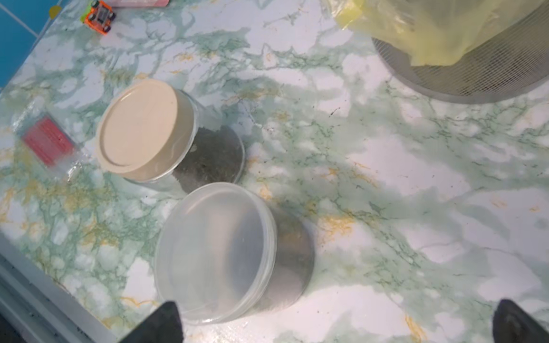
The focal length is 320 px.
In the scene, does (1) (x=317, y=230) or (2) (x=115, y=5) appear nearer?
(1) (x=317, y=230)

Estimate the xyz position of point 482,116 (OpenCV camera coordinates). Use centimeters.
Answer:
(19.9, -4.9, 27.4)

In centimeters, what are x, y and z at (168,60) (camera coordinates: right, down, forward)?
(-14.1, -14.6, 45.9)

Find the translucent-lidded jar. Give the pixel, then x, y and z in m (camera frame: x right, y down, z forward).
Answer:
[220,252], at (-0.033, 0.050, 0.228)

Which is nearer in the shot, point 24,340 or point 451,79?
point 451,79

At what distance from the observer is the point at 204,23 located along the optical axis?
45.5 cm

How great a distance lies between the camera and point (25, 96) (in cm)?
55.0

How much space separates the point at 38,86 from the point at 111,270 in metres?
0.331

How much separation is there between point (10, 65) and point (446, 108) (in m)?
0.736

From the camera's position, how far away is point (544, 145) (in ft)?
0.809

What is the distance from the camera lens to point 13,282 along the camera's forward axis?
1.411ft

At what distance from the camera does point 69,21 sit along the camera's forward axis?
1.910 ft

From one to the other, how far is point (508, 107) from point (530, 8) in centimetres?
17.4

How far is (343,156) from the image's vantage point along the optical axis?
31.9 centimetres

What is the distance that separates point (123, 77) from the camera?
0.483m

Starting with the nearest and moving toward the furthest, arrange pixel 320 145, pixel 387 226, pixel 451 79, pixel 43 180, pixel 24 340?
pixel 451 79
pixel 387 226
pixel 320 145
pixel 24 340
pixel 43 180

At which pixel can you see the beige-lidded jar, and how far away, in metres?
[144, 128], 0.278 metres

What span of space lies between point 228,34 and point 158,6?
0.146m

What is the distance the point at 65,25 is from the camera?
583mm
